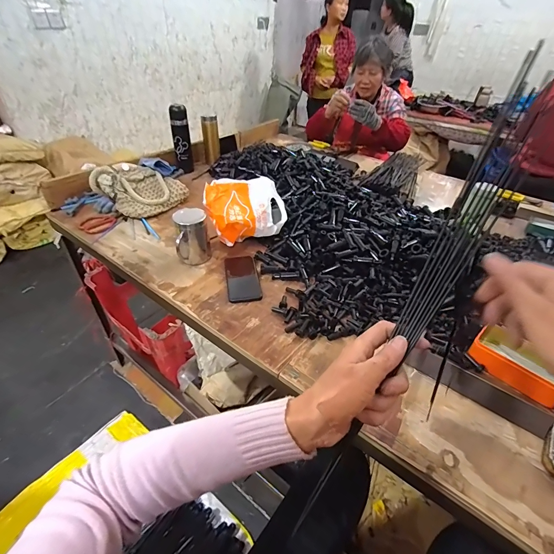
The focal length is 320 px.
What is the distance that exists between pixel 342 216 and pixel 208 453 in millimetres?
705

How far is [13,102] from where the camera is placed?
1.920 meters

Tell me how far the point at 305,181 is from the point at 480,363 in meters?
0.714

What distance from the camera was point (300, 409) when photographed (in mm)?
278

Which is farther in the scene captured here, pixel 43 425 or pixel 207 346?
pixel 43 425

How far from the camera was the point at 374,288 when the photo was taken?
0.709 m

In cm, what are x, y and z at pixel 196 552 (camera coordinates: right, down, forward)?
(-22.0, 75.7, 87.3)

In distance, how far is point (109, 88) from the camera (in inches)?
87.64

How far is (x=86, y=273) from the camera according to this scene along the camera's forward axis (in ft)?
3.454

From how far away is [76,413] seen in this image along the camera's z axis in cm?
124.8

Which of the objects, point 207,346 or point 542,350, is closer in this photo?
point 542,350

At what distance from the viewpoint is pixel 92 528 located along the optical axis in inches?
10.76

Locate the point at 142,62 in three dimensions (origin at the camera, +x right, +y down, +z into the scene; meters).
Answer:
(-0.951, -1.518, 2.249)

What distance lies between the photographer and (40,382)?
131.3 centimetres

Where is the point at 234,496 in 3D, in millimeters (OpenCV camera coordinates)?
(-141, 722, 1046)

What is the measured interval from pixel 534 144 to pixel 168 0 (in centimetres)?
239.3

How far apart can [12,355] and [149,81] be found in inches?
78.09

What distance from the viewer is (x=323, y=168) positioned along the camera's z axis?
1.105 metres

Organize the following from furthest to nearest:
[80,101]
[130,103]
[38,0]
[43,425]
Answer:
[130,103] > [80,101] > [38,0] > [43,425]

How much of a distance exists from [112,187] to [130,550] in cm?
101.1

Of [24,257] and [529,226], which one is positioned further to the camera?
[24,257]

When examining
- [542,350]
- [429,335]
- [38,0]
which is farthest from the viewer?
[38,0]

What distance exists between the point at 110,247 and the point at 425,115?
6.975ft
